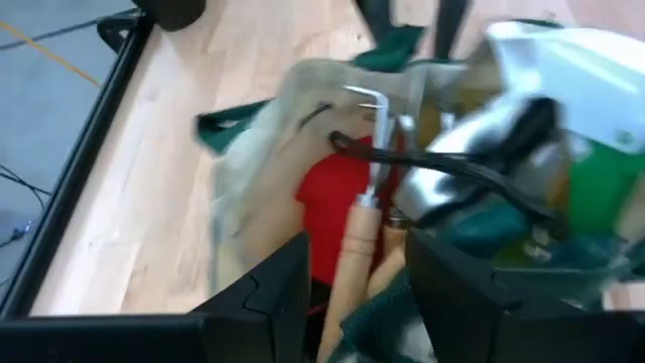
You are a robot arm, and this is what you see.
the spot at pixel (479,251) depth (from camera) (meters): 0.12
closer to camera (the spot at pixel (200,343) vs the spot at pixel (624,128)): spot at pixel (200,343)
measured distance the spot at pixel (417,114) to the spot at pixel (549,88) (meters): 0.05
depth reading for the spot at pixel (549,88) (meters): 0.12
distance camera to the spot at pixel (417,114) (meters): 0.15
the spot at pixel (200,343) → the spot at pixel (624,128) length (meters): 0.14
